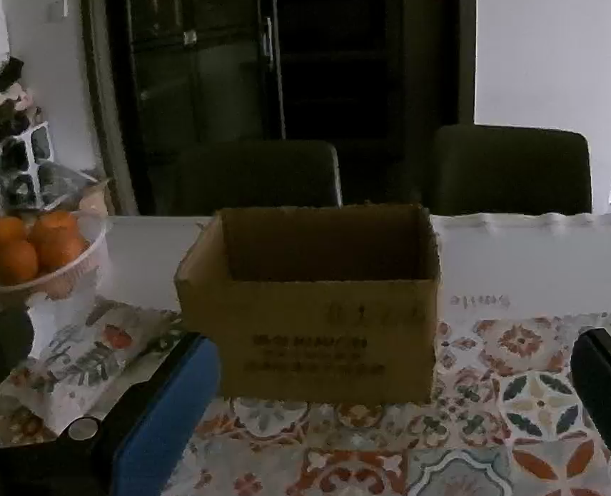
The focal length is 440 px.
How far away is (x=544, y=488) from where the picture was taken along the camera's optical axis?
0.972ft

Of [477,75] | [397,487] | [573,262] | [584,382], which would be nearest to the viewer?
[584,382]

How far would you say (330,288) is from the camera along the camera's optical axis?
0.350m

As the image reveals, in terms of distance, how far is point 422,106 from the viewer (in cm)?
166.3

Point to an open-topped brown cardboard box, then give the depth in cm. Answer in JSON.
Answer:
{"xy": [316, 332], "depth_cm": 37.8}

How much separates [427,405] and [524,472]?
0.120m

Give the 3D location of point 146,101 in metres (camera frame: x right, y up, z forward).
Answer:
(-0.721, 0.614, 1.776)

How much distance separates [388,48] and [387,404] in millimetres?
1491

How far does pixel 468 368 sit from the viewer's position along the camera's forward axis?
441mm

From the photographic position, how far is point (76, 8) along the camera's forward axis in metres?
1.506

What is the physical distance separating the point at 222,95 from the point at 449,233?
1.300m

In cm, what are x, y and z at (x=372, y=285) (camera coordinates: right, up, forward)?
(5.2, -2.9, 34.3)

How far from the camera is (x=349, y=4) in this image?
1.486 m

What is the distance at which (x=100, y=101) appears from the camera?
168.3 cm

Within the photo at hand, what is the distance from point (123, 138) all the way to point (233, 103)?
1.850 feet

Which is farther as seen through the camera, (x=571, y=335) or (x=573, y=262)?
(x=573, y=262)

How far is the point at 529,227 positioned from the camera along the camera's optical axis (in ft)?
2.247

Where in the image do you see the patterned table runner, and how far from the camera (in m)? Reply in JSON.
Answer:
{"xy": [459, 489], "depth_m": 0.318}

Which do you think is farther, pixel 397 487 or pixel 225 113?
pixel 225 113
